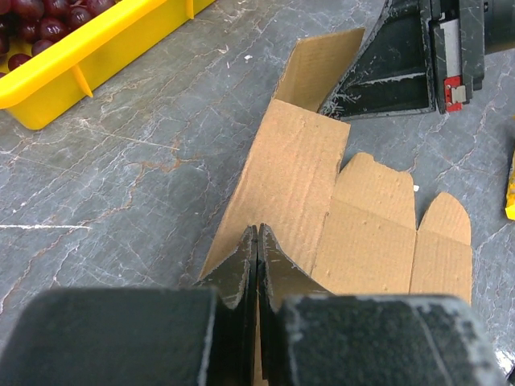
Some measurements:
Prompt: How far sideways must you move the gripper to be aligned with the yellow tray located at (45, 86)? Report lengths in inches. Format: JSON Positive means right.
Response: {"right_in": -5.7}

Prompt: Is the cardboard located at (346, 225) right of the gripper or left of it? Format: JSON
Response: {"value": "right"}

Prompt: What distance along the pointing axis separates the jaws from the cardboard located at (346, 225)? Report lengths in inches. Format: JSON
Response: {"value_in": 2.6}

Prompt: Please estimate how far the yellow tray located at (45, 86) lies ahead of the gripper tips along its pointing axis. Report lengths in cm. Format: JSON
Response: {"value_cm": 11.3}

